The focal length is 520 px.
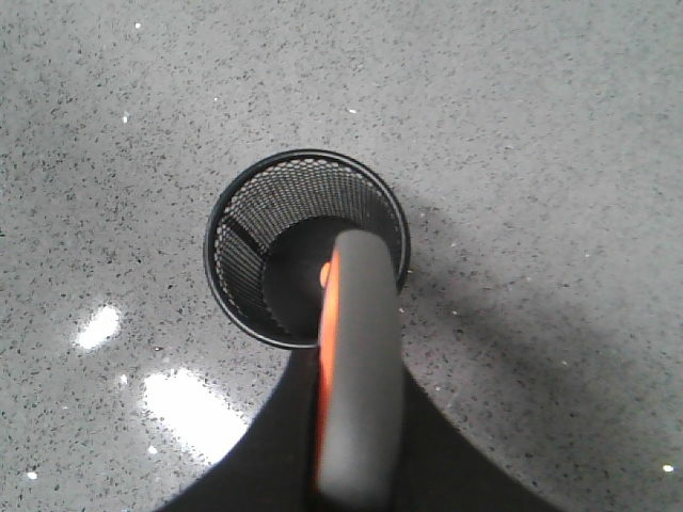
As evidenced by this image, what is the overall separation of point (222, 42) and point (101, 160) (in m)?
0.114

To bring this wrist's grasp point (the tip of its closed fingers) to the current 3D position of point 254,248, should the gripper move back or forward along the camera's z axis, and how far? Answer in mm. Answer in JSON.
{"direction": "forward", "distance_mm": 166}

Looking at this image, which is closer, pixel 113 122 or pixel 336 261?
pixel 336 261

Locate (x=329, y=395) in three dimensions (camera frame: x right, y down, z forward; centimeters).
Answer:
(-0.2, 2.3, 7.9)

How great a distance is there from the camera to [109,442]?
0.301m

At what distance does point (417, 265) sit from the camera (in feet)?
1.040

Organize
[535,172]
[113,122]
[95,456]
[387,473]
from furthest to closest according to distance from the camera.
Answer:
[113,122], [535,172], [95,456], [387,473]

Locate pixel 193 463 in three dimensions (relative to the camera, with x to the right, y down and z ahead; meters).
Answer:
(-0.085, 0.123, 0.296)

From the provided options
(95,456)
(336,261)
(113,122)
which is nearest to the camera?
(336,261)

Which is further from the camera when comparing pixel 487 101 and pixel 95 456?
pixel 487 101

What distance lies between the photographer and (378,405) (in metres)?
0.071

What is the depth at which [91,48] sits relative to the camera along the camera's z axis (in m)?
0.365

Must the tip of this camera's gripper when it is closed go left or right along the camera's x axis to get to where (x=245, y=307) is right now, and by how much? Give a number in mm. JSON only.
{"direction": "left", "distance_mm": 47}

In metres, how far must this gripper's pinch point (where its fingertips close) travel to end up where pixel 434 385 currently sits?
0.196

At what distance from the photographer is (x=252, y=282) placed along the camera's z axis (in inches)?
11.24

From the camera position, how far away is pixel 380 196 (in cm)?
23.3

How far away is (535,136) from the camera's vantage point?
33.4 cm

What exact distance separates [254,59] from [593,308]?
0.881ft

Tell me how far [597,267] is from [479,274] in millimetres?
69

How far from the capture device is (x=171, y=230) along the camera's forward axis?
0.330 metres

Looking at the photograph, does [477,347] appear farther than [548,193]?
No

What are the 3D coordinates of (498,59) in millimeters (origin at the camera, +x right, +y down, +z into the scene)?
(102, -123, 349)

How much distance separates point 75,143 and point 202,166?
8.7 cm

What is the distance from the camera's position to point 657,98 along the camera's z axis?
0.336 metres

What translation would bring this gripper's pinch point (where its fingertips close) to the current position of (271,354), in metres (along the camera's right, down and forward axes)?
(-0.044, 0.033, 0.190)

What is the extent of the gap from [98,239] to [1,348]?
85 millimetres

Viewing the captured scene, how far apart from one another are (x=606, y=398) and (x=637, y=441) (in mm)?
26
